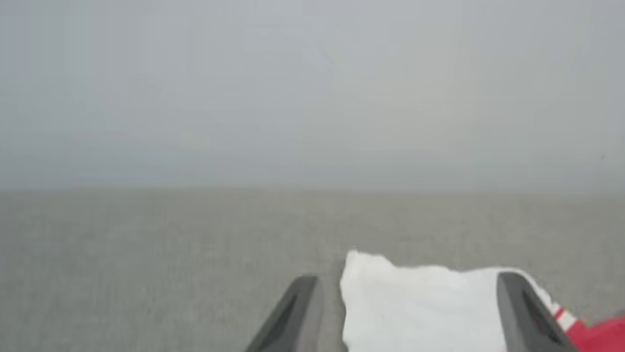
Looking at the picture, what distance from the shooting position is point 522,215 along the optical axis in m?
0.383

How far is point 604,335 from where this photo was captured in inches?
10.24

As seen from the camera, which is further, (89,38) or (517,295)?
(89,38)

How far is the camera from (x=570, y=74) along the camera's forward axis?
54.0 cm

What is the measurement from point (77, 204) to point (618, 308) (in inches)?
16.09

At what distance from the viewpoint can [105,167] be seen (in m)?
0.550

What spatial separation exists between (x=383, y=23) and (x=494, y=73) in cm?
15.5

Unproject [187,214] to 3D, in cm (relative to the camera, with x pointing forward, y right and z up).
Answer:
(35.3, -8.9, -2.9)

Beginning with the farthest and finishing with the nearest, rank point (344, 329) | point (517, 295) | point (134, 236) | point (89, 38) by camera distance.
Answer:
point (89, 38) > point (134, 236) > point (344, 329) > point (517, 295)

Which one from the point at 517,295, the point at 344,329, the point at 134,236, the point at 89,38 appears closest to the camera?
the point at 517,295

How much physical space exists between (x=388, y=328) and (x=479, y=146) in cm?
40.5

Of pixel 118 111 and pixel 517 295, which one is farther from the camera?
pixel 118 111

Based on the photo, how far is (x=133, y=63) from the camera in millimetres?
487

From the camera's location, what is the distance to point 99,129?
1.718 ft

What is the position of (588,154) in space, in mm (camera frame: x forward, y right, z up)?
(631, 432, 42)

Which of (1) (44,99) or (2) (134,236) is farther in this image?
(1) (44,99)

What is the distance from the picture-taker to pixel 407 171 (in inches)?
23.77

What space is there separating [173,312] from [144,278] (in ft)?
0.117

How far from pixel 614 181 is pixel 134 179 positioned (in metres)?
0.724

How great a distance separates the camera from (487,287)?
0.291 metres

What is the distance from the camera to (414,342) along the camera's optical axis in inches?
9.93

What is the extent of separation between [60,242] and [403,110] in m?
0.376

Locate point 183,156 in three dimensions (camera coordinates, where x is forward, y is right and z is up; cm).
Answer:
(55.3, -14.1, 1.9)
